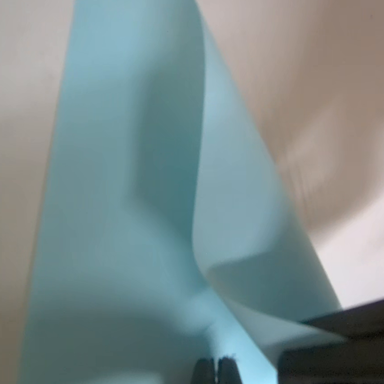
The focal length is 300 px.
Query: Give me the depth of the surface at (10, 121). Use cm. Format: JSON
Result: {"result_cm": 6.5}
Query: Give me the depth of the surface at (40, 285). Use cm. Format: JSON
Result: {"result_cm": 7.1}
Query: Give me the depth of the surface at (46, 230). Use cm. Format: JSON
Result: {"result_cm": 7.0}
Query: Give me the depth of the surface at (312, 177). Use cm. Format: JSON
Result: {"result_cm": 11.0}
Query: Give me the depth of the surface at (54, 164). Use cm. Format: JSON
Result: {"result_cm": 6.9}
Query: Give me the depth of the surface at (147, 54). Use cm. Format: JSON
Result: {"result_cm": 7.4}
